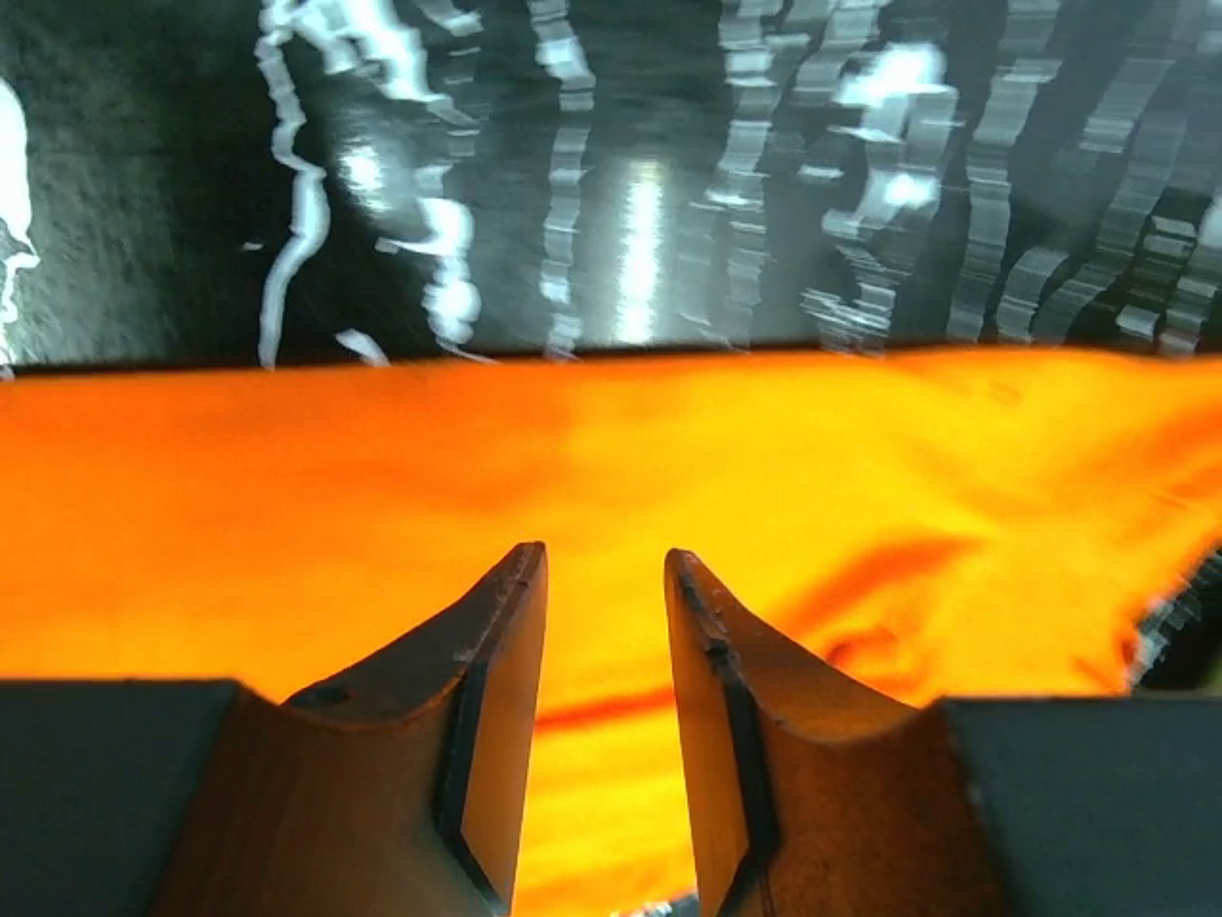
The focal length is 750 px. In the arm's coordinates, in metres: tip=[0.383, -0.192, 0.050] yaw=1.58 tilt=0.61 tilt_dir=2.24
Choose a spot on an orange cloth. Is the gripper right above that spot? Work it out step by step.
Orange cloth: at (961, 520)
Where the gripper would land: (529, 477)
Gap right in the image ≈ 0.161 m
Gap up in the image ≈ -0.055 m
Image right, in the arm's axes = (cos(yaw), sin(yaw)) = (cos(1.58), sin(1.58)) = (-0.009, 1.000)
Image up, in the arm's axes = (-sin(yaw), cos(yaw)) = (-1.000, -0.009)
Move = gap right × image right + gap up × image up = 0.161 × (-0.009, 1.000) + (-0.055) × (-1.000, -0.009) = (0.054, 0.161) m
Goal = tip + move = (0.383, -0.192) + (0.054, 0.161) = (0.437, -0.031) m
Distance to move = √(0.054² + 0.161²) = 0.170 m
Lined up (within 0.02 m)? 0.170 ≥ 0.02, so no
